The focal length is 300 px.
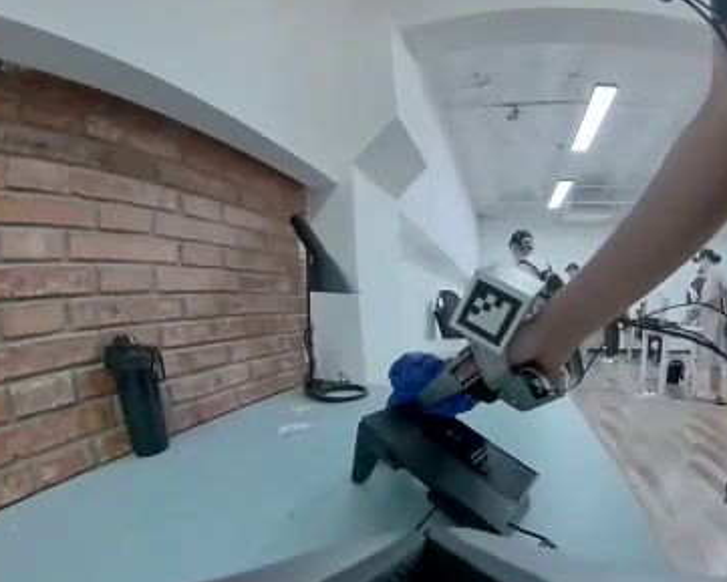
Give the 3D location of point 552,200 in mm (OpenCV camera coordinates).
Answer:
(3245, -1789, 4879)

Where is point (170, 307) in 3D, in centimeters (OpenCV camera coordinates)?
(-41.8, 1.7, 63.6)

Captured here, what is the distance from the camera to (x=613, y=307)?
22.5 centimetres

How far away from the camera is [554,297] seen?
268mm

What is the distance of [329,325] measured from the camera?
1.058 m

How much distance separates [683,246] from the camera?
0.175m

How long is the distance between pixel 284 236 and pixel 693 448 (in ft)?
10.651

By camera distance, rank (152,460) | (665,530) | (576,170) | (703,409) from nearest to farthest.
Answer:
(152,460), (665,530), (703,409), (576,170)

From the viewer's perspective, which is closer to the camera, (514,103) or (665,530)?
(665,530)

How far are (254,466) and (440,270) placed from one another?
2810mm

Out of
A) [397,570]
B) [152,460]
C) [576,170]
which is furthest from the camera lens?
[576,170]

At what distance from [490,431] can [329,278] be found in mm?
539

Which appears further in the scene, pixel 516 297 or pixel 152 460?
pixel 152 460

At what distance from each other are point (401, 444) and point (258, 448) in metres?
0.317

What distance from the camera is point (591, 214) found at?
4740 mm

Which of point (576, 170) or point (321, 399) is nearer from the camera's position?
point (321, 399)

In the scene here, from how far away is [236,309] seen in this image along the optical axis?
0.802 m

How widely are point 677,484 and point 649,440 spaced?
79.3 centimetres

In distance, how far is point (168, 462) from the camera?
0.440 m

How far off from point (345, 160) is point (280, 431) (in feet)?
2.950

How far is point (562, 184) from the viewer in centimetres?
447.2

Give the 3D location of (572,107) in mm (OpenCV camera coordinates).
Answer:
(2255, -2303, 2959)

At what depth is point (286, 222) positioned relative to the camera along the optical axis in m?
1.028
